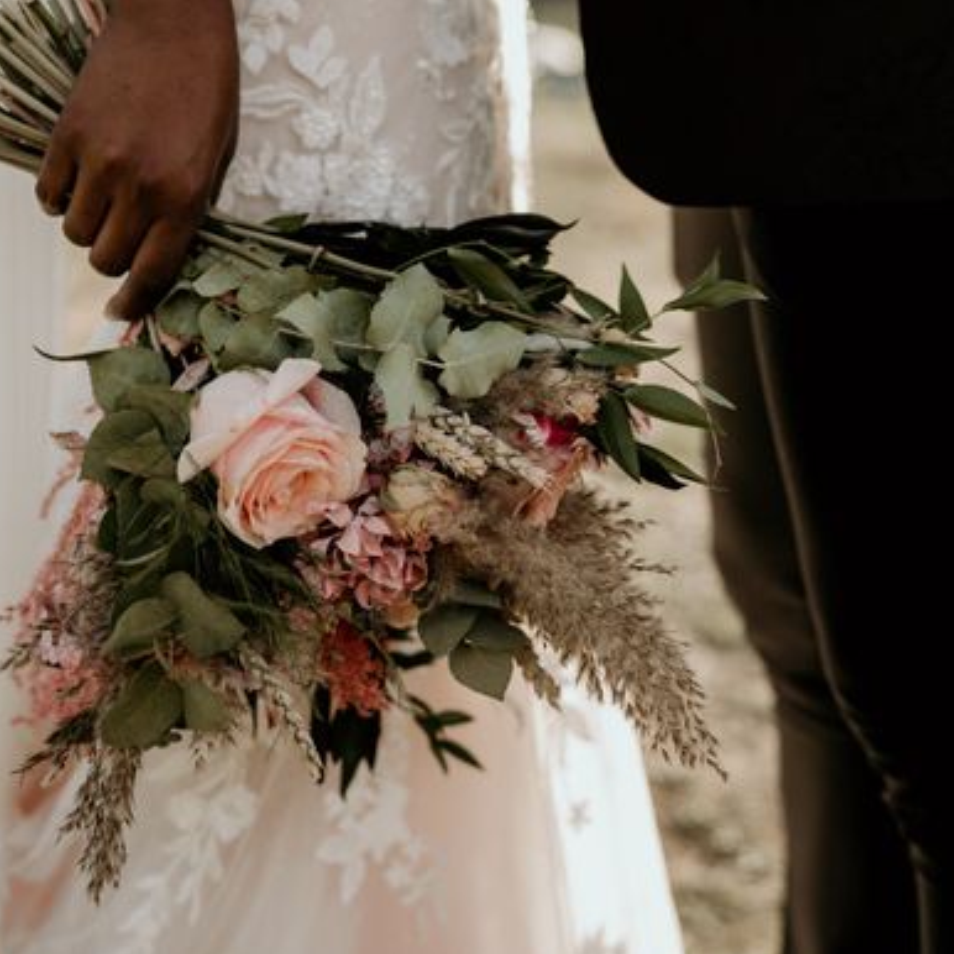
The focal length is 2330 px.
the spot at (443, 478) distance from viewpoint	1101 millimeters
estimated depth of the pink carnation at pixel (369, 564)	1116 millimeters
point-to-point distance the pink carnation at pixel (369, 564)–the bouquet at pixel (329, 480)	51 millimeters
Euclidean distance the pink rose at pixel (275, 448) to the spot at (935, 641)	372 millimeters
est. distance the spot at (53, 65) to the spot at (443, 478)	302 millimeters
